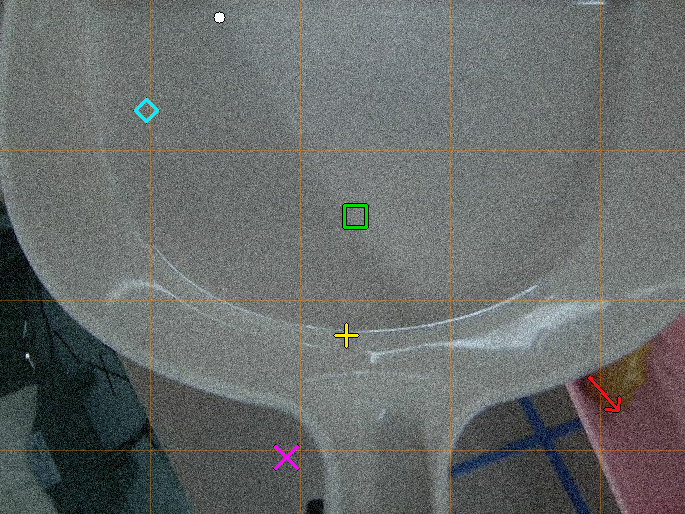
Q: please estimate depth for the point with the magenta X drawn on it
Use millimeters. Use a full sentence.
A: From the viewpoint of this photo, the point with the magenta X drawn on it is 527 mm away.
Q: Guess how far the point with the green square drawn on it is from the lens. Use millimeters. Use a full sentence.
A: From the viewpoint of this photo, the point with the green square drawn on it is 181 mm away.
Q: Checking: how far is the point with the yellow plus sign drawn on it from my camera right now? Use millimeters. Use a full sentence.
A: The point with the yellow plus sign drawn on it appears at a camera distance of 171 mm.
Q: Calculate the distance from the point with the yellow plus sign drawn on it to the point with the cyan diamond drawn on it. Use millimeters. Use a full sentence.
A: As the crow flies, the point with the yellow plus sign drawn on it to the point with the cyan diamond drawn on it is 110 mm.
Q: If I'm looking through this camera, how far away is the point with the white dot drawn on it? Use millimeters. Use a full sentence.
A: The distance between the lens and the point with the white dot drawn on it is 184 mm.
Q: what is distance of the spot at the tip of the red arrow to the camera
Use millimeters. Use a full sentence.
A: The camera is separated from the spot at the tip of the red arrow by 424 mm.
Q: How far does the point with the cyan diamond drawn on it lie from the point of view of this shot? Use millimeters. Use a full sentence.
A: The point with the cyan diamond drawn on it appears at a camera distance of 183 mm.
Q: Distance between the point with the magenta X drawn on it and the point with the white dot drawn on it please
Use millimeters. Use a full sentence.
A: Measured point to point, the point with the magenta X drawn on it and the point with the white dot drawn on it are 455 mm apart.
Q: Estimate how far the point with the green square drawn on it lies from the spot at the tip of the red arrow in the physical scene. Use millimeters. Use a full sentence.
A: Going straight from the spot at the tip of the red arrow to the point with the green square drawn on it covers 365 mm.
